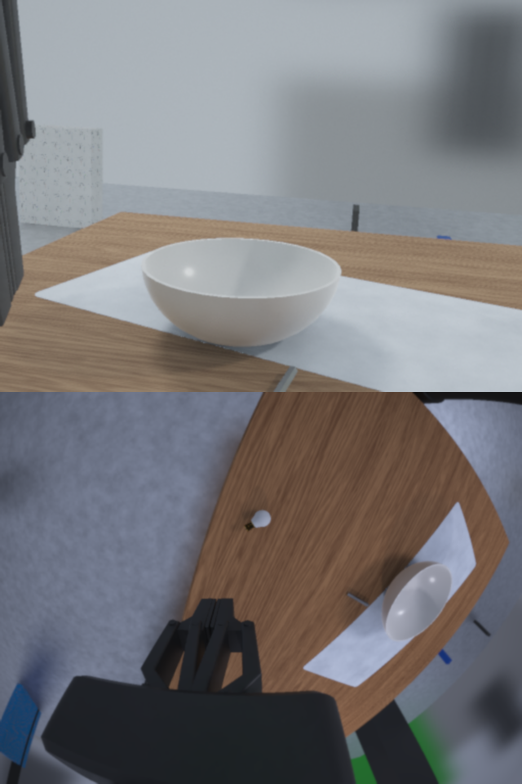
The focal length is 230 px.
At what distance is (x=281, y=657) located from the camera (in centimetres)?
47.5

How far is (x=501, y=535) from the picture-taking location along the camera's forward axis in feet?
1.365

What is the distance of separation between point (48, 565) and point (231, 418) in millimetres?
1164

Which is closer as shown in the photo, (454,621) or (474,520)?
(474,520)

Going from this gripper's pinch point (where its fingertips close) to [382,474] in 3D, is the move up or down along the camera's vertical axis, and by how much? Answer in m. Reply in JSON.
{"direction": "up", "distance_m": 0.195}

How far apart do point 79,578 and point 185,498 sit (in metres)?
0.716

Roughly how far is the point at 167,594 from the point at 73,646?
889 mm

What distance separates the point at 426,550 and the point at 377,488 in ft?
0.655

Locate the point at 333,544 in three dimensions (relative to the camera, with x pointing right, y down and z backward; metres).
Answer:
(0.117, -0.069, -0.351)

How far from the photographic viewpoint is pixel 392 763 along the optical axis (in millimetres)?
1072

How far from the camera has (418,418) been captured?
24.4 centimetres

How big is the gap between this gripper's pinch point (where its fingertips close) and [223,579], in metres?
0.191

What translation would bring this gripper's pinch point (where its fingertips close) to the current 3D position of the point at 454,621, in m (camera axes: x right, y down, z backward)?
(0.675, 0.095, -0.405)

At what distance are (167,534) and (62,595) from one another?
0.766 m

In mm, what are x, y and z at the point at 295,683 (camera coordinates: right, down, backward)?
(86, 243, -542)

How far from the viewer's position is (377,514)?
0.333 metres

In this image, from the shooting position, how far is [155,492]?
818 millimetres

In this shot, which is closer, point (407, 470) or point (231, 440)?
point (407, 470)

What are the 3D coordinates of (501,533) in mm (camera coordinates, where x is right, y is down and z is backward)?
(743, -168, -413)

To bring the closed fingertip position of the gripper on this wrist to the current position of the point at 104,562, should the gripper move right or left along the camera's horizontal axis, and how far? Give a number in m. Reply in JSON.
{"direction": "left", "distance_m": 0.724}

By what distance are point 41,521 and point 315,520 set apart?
1.259 m

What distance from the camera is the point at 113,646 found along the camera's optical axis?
120.5cm

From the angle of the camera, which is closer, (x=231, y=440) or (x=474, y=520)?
(x=474, y=520)

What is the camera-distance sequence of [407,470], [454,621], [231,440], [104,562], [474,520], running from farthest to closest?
1. [104,562]
2. [231,440]
3. [454,621]
4. [474,520]
5. [407,470]

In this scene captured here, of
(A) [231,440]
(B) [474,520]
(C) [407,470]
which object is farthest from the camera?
(A) [231,440]

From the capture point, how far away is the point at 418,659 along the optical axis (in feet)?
2.095

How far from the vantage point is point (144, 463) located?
745mm
